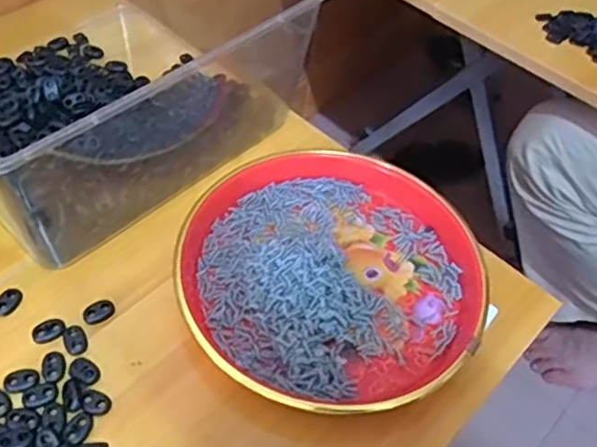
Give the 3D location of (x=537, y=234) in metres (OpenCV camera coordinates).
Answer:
(0.290, 0.013, 0.795)

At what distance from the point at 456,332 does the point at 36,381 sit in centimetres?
28.5

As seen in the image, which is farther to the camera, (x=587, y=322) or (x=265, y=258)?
(x=587, y=322)

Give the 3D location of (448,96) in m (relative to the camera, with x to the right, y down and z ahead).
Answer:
(0.230, -0.194, 0.985)

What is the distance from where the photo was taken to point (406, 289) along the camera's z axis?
1.589 ft

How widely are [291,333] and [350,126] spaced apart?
32.44 inches

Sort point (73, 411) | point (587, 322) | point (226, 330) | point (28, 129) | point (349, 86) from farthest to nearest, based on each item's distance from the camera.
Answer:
point (349, 86)
point (587, 322)
point (28, 129)
point (226, 330)
point (73, 411)

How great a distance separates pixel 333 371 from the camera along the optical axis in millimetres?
431

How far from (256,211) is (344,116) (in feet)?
2.415

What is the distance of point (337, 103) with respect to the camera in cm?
119.2

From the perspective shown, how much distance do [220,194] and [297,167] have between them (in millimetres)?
70

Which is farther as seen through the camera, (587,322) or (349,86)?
(349,86)

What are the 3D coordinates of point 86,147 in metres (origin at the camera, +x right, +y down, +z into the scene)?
(-0.169, -0.061, 0.503)

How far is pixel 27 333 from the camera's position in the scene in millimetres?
433

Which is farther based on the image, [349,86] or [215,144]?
[349,86]

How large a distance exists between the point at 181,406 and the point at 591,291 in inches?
23.73

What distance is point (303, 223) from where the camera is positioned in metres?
0.510

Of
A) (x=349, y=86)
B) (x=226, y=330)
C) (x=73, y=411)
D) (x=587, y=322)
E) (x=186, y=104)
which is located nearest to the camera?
(x=73, y=411)

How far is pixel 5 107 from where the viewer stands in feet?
1.716

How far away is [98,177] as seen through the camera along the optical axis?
486 mm

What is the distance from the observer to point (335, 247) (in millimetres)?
495

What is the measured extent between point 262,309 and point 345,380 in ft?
0.244

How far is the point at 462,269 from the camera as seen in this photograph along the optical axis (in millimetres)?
485
